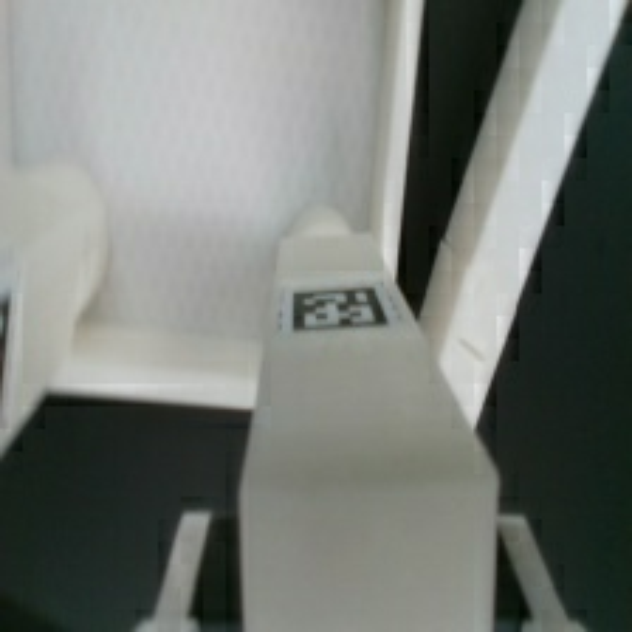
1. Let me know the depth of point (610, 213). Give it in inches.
That's 7.6 in.
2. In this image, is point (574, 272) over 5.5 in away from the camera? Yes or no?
Yes.
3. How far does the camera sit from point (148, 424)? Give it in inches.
Point (148, 424) sits about 7.7 in away.
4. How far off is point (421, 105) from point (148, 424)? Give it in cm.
Approximately 13.9 cm.
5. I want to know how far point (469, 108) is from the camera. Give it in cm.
The depth is 18.3 cm.
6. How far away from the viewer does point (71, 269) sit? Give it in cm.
Approximately 14.4 cm.
